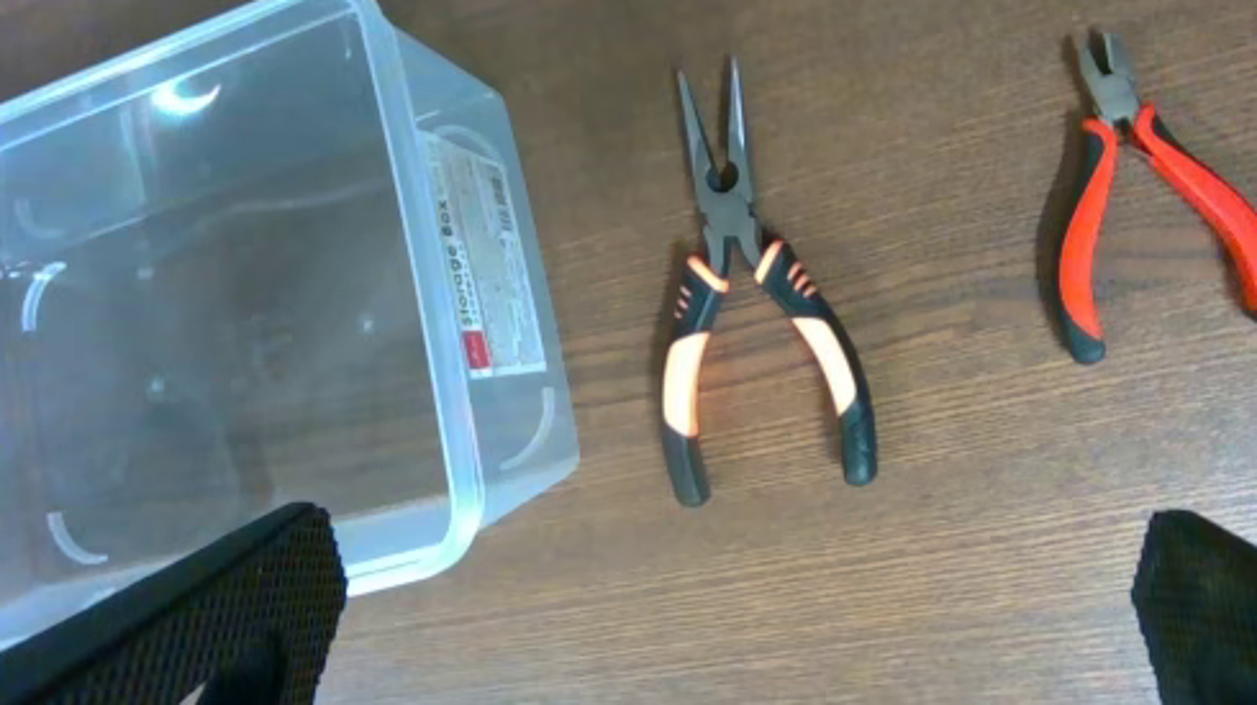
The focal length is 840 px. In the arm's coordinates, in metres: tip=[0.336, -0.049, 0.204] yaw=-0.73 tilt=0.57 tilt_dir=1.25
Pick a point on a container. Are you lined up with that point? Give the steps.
Container: pixel (239, 321)
Going straight down, the gripper lands at: (884, 396)
Gap right in the picture ≈ -0.290 m
Gap up in the picture ≈ 0.024 m
Picture right, in the arm's axes = (cos(yaw), sin(yaw)) = (cos(-0.73), sin(-0.73)) = (0.745, -0.667)
Picture up, in the arm's axes = (-sin(yaw), cos(yaw)) = (0.667, 0.745)
Move = gap right × picture right + gap up × picture up = -0.290 × (0.745, -0.667) + 0.024 × (0.667, 0.745) = (-0.200, 0.211) m
Target = tip + move = (0.336, -0.049) + (-0.200, 0.211) = (0.136, 0.162) m
Distance to move = √((-0.200)² + 0.211²) = 0.291 m
Lined up (within 0.02 m)? 0.291 ≥ 0.02, so no
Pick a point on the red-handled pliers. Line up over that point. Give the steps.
Red-handled pliers: pixel (1122, 116)
Going straight down, the gripper lands at: (884, 396)
Gap right in the picture ≈ 0.081 m
Gap up in the picture ≈ 0.097 m
Picture right, in the arm's axes = (cos(yaw), sin(yaw)) = (cos(-0.73), sin(-0.73)) = (0.745, -0.667)
Picture up, in the arm's axes = (-sin(yaw), cos(yaw)) = (0.667, 0.745)
Move = gap right × picture right + gap up × picture up = 0.081 × (0.745, -0.667) + 0.097 × (0.667, 0.745) = (0.125, 0.018) m
Target = tip + move = (0.336, -0.049) + (0.125, 0.018) = (0.461, -0.031) m
Distance to move = √(0.125² + 0.018²) = 0.126 m
Already lined up (within 0.02 m)? 0.126 ≥ 0.02, so no
